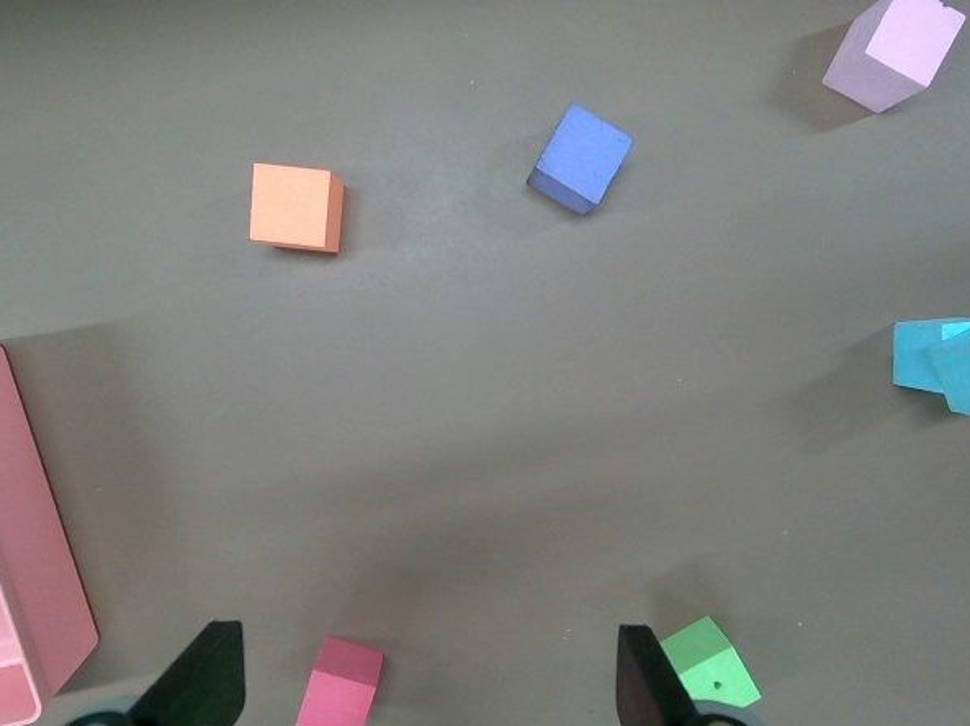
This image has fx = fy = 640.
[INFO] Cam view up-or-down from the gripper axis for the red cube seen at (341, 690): down
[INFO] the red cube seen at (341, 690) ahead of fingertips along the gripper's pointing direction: 37 centimetres
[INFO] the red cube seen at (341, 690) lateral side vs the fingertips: left
